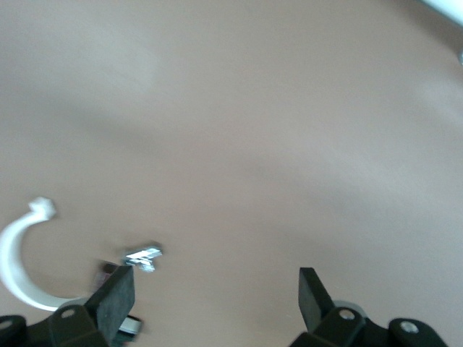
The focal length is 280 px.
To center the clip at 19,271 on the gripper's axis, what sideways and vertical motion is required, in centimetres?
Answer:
The alignment correction needed for the clip at 19,271 in the gripper's frame is 32.9 centimetres to the left and 11.2 centimetres down.
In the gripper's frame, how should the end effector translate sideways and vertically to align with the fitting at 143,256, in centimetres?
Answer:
You'd move 12.9 centimetres to the left and 8.3 centimetres down.
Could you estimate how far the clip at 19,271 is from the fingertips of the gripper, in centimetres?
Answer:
43.8 centimetres.
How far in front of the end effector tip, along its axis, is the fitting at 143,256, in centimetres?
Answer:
About 25.9 centimetres, forward only.
